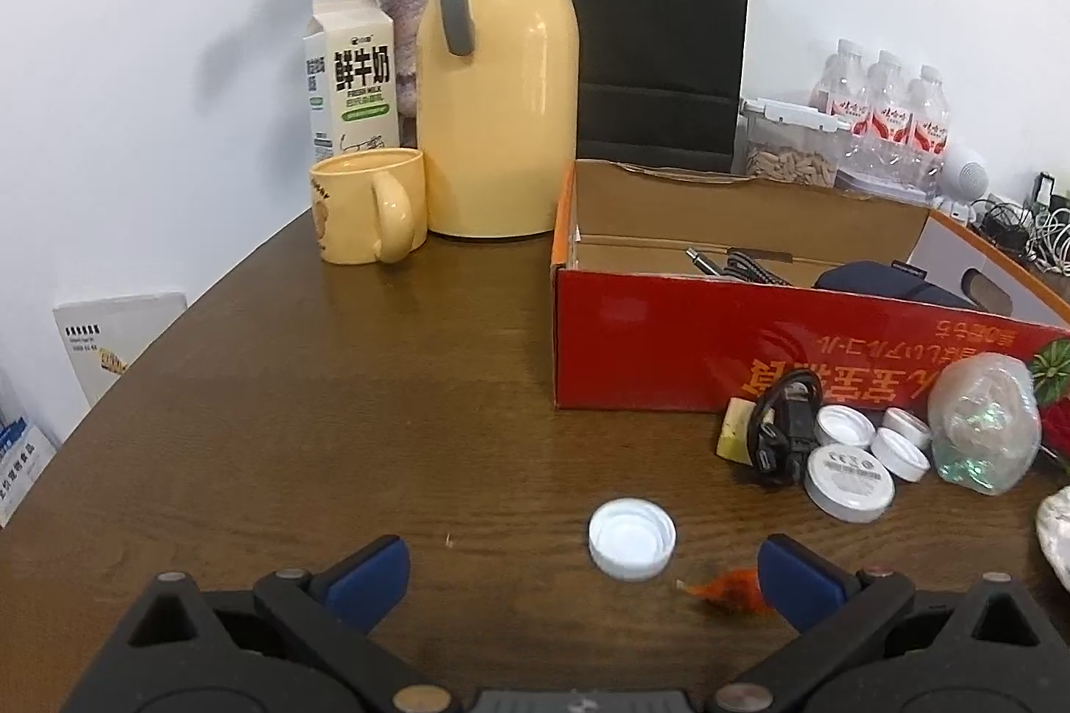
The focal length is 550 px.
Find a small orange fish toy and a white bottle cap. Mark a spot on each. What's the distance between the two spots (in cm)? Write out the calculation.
Small orange fish toy: pixel (734, 591), depth ≈ 16.9 cm
White bottle cap: pixel (631, 535), depth ≈ 18.7 cm
Offset in the image plane ≈ 3.6 cm
Depth offset = 18.7 − 16.9 = 1.8 cm
Total distance = √(offset in the image plane² + depth offset²) = √(3.6² + 1.8²) = 4.0 cm
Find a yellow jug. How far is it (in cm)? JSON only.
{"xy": [497, 40], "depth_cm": 34.5}
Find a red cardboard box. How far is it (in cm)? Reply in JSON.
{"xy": [647, 332], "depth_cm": 23.0}
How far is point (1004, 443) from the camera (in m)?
0.194
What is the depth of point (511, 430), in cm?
24.6
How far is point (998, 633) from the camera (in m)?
0.071
